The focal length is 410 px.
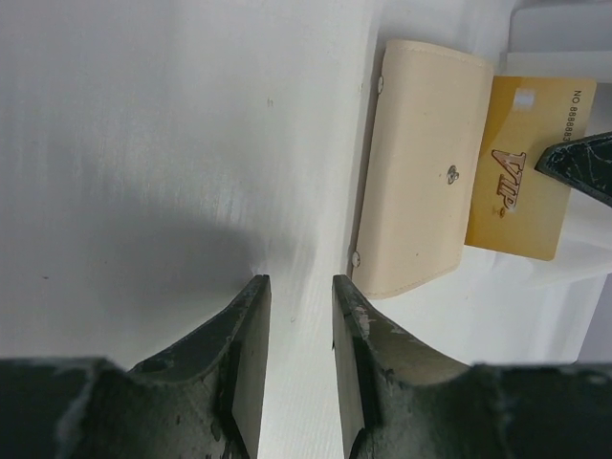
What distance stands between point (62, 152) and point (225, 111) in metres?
0.05

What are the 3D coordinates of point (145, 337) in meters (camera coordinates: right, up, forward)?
(-0.050, -0.033, 0.127)

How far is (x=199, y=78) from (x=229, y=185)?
33mm

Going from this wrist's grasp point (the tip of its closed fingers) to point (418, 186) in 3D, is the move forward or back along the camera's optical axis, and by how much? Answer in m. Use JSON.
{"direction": "forward", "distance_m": 0.026}

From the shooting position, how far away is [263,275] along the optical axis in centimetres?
13.9

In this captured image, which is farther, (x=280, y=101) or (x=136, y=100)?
(x=280, y=101)

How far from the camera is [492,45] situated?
21.4 centimetres

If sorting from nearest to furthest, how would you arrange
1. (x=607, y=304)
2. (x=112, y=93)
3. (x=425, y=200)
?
(x=112, y=93) → (x=425, y=200) → (x=607, y=304)

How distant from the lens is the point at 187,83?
11.4 cm

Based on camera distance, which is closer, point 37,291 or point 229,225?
point 37,291

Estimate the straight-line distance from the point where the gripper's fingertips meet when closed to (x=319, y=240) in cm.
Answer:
2.5

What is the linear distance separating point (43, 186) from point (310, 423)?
0.16 m

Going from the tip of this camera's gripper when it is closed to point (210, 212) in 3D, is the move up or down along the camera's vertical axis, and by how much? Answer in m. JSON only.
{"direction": "up", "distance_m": 0.024}

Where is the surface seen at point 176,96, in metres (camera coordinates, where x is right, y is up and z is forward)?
(-0.035, 0.036, 0.113)

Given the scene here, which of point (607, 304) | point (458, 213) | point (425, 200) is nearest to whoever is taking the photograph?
point (425, 200)

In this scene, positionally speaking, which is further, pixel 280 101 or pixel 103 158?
pixel 280 101

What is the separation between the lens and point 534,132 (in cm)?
19.1

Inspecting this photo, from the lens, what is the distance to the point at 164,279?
0.13 metres

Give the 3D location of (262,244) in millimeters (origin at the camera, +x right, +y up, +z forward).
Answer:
(-16, -5, 148)

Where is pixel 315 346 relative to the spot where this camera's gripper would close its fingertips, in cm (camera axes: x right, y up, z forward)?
(0.6, -3.4, 3.7)

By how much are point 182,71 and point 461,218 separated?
152 mm

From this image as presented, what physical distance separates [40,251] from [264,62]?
8.2 centimetres

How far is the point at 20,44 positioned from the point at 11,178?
29 mm

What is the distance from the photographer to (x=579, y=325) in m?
0.59

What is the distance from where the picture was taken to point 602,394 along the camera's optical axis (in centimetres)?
3.2

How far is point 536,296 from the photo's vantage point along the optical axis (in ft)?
1.31

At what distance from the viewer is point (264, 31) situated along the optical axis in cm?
12.5
